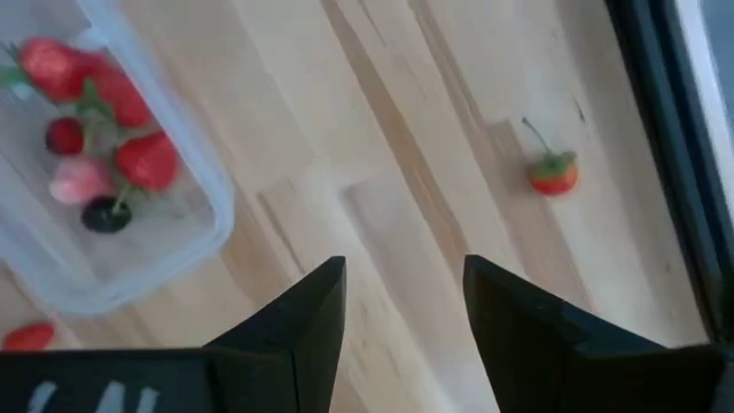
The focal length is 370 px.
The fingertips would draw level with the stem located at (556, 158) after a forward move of 0.124 m.
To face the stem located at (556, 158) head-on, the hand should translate 0.099 m to the right and 0.005 m up.
